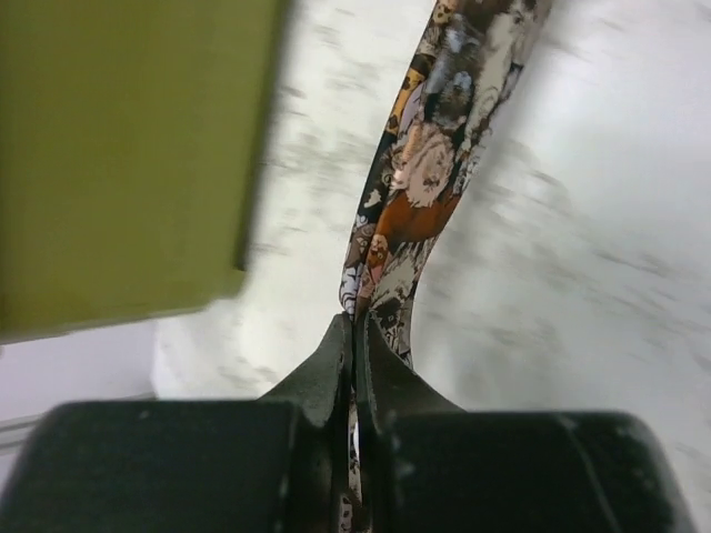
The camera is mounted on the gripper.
how much farther is the surface at 218,257 compared to the surface at 413,240
Measure in centimetres. Just the number.
17.5
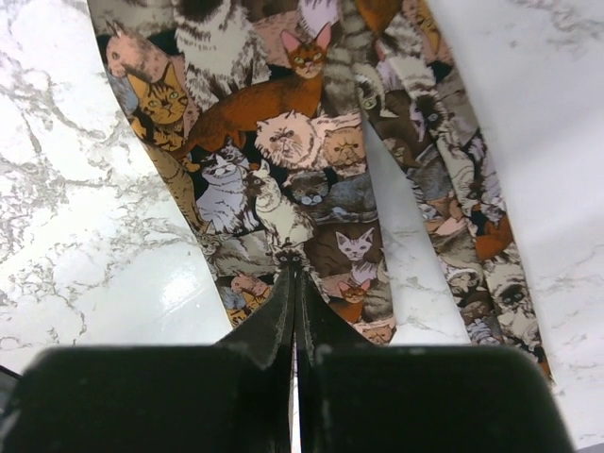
how much farther is the surface at 141,99 compared to the surface at 191,422
Measure in centimetres. Just the number.
7.1
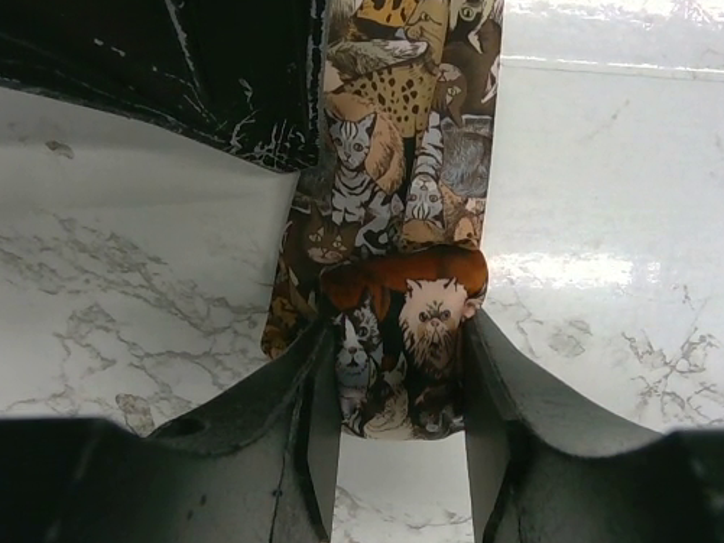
how much farther is the surface at 210,265 compared to the surface at 497,353
Measure in centimetres. Just the number.
5.9
